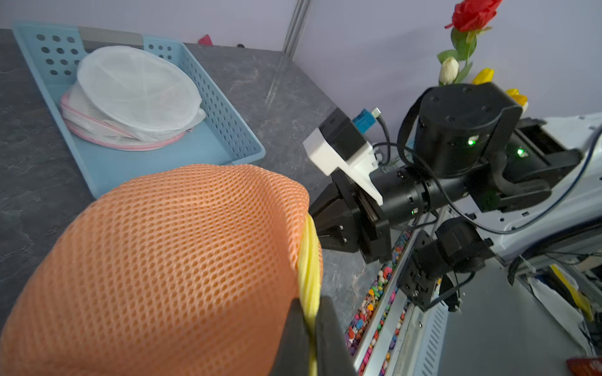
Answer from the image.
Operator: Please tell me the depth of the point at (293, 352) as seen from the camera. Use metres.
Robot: 0.064
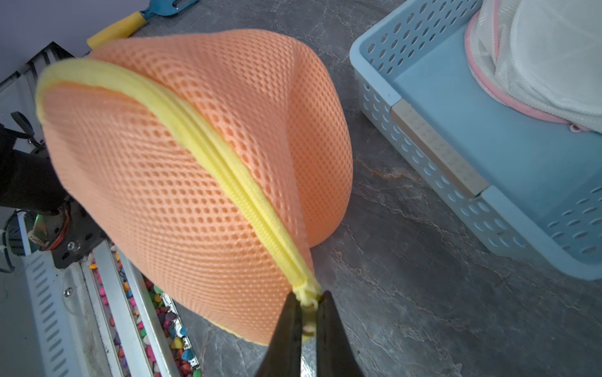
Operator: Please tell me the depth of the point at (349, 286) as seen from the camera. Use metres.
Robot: 0.214
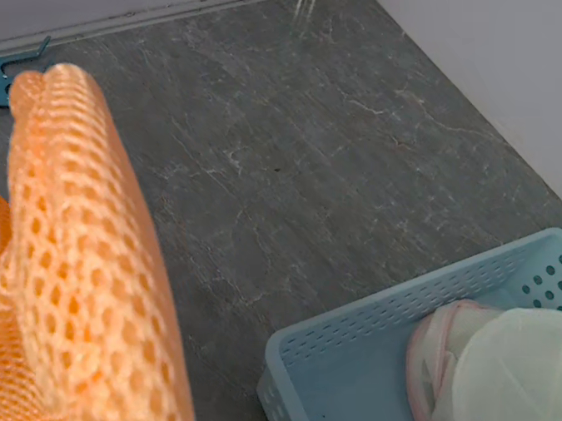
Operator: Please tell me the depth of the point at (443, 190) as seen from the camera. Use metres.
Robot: 0.631
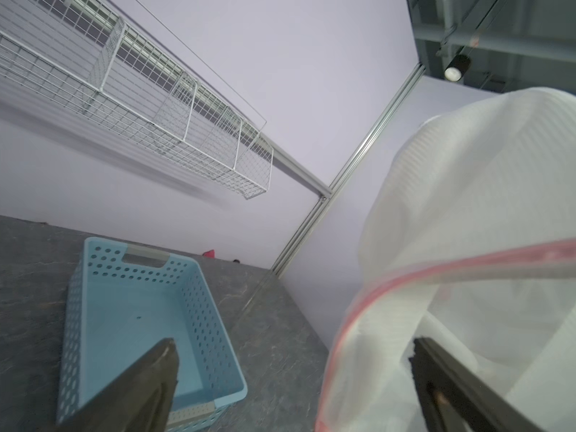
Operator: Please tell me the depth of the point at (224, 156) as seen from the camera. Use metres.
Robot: 0.620
